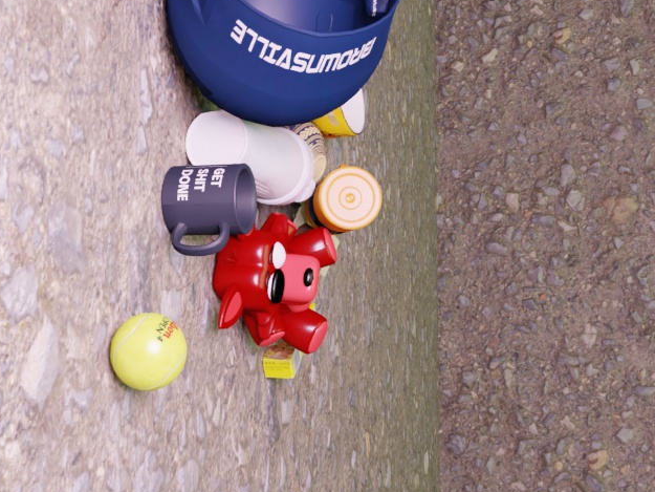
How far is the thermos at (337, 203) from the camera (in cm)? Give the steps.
Edge pixels: (303, 207), (381, 207)
Physical size across the view ≈ 10.1 cm
Apparent size = 381 − 303 = 78 px
Focal length ≈ 960 px
Distance from the camera = focal length × physical size ÷ apparent size = 960 × 10.1 ÷ 78 = 124.3 cm
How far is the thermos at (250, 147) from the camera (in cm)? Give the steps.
Edge pixels: (185, 143), (315, 180)
Physical size across the view ≈ 15.5 cm
Apparent size = √((315 − 185)² + (180 − 143)²) = 135 px
Distance from the camera = focal length × physical size ÷ apparent size = 960 × 15.5 ÷ 135 = 110.2 cm
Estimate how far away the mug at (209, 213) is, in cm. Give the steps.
Edge pixels: (161, 209), (257, 209)
Physical size across the view ≈ 9.6 cm
Apparent size = 257 − 161 = 96 px
Distance from the camera = focal length × physical size ÷ apparent size = 960 × 9.6 ÷ 96 = 96.0 cm
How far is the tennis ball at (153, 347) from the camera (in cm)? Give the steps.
Edge pixels: (108, 350), (188, 350)
Physical size across the view ≈ 6.8 cm
Apparent size = 188 − 108 = 80 px
Distance from the camera = focal length × physical size ÷ apparent size = 960 × 6.8 ÷ 80 = 81.6 cm
